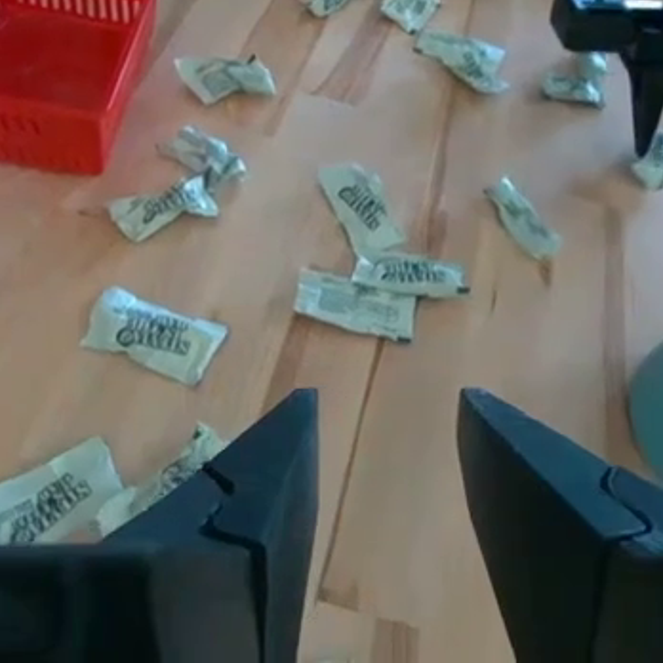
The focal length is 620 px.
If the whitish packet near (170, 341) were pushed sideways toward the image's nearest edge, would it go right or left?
Left
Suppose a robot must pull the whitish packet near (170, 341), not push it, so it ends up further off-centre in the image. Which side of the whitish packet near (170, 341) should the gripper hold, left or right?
Left
